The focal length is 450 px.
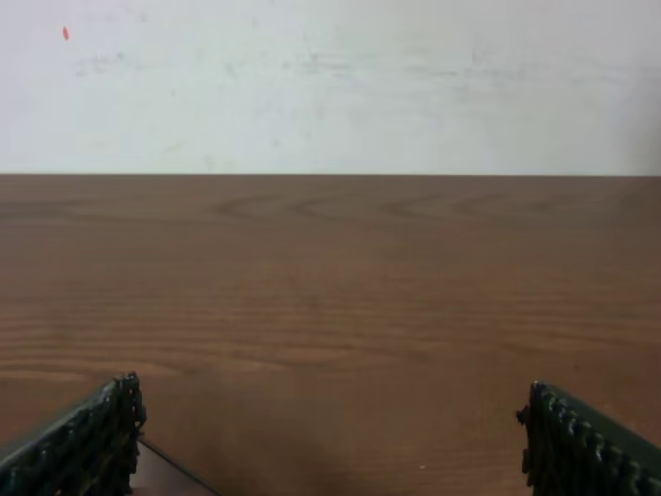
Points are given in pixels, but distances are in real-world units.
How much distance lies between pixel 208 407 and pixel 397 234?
0.279 m

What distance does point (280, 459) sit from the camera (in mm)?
264

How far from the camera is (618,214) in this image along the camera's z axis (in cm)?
56.9

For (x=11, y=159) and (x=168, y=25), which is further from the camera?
(x=11, y=159)

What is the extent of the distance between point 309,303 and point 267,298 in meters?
0.037

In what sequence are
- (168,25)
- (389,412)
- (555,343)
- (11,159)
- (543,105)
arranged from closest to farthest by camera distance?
(389,412) < (555,343) < (168,25) < (11,159) < (543,105)

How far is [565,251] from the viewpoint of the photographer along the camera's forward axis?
0.482m

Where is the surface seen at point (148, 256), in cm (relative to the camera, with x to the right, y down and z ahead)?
(-17.5, 0.9, 43.4)

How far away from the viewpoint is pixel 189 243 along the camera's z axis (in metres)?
0.459

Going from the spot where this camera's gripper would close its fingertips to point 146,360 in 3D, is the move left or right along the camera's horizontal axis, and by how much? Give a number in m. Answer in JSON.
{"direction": "left", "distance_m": 0.134}

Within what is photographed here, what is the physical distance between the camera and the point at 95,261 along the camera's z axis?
425mm

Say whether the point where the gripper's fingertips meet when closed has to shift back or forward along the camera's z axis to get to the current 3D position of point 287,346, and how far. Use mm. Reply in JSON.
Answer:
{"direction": "forward", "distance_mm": 247}

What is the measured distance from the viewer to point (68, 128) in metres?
0.559

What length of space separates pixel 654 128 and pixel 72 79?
2.630 feet

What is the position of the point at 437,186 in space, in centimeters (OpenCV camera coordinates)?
(14.7, -8.4, 61.1)

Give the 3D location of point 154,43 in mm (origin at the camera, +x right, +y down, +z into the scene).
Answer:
(-203, -237, 521)

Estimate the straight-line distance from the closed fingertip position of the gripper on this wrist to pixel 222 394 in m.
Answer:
0.229

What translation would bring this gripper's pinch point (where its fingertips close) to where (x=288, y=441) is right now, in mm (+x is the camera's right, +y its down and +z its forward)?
(-28, 85, 179)

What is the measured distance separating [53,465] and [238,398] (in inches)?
9.54

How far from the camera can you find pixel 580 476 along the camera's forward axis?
75 millimetres

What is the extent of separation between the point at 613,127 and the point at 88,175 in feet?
2.422

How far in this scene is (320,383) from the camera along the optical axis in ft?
1.027

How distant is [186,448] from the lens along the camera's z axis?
0.268m

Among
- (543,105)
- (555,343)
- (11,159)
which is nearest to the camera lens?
(555,343)

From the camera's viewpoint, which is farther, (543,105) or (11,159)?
(543,105)

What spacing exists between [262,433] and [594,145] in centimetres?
63.7
